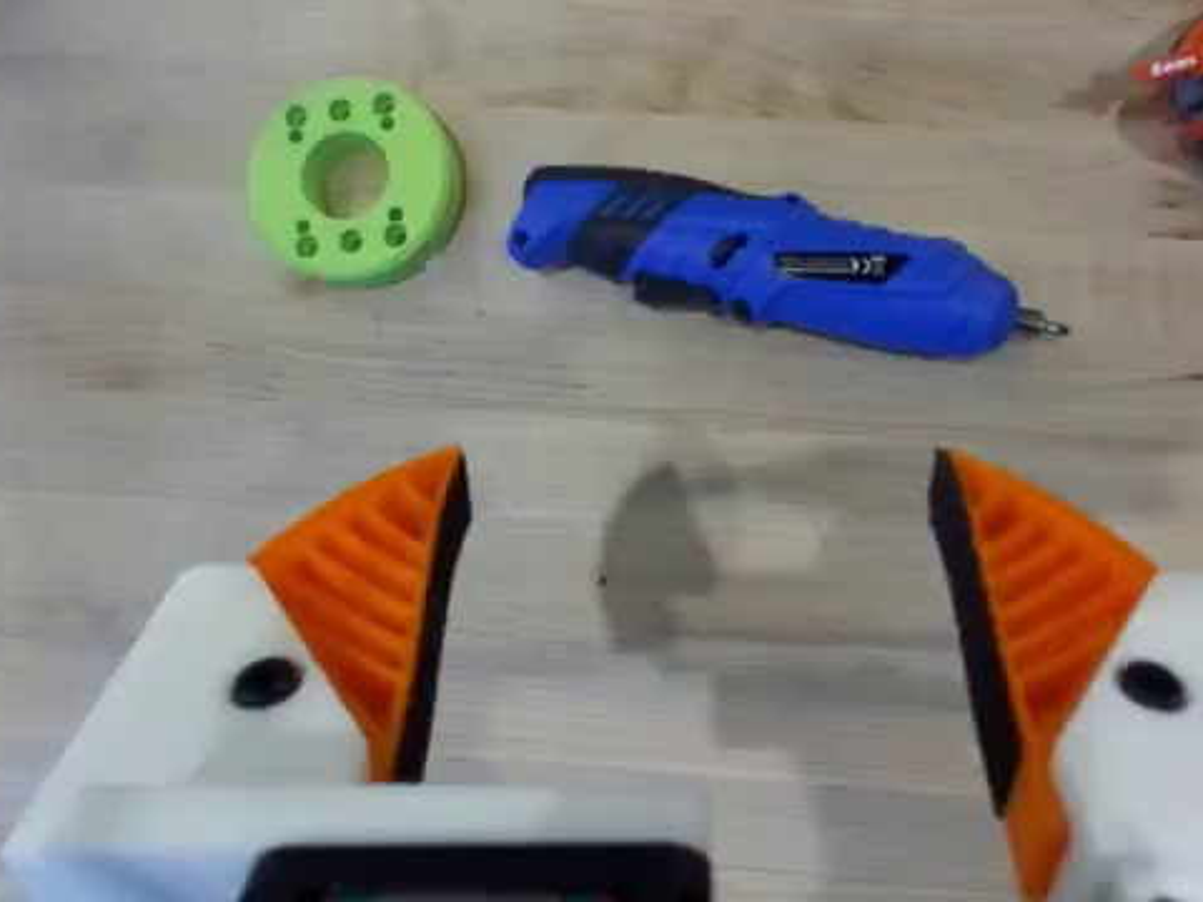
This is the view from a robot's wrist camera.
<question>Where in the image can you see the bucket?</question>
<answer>I don't see any bucket in this image.</answer>
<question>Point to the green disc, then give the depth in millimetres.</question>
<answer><354, 174>, 404 mm</answer>
